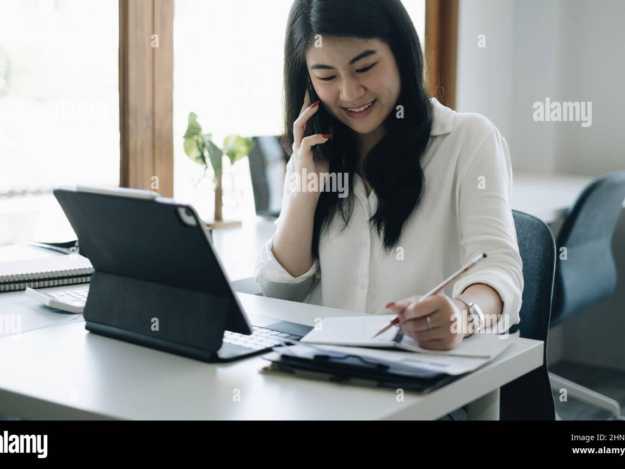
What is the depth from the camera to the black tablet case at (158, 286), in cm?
97.4
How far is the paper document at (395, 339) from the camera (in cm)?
96.6
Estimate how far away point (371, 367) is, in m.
0.859
